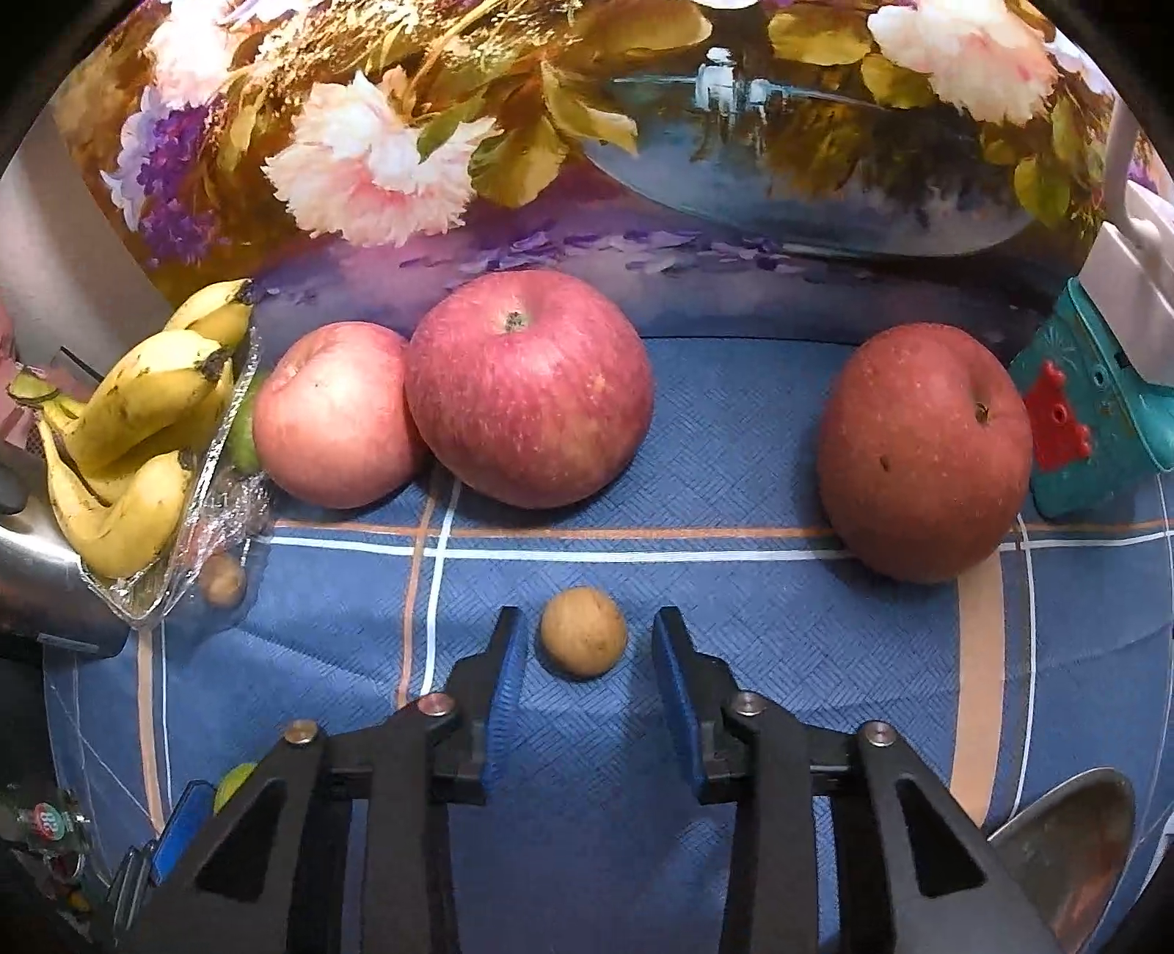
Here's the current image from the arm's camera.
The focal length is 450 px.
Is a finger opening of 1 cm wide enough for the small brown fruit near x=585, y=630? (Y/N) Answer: N.
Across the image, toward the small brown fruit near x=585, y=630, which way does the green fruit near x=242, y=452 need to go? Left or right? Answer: Right.
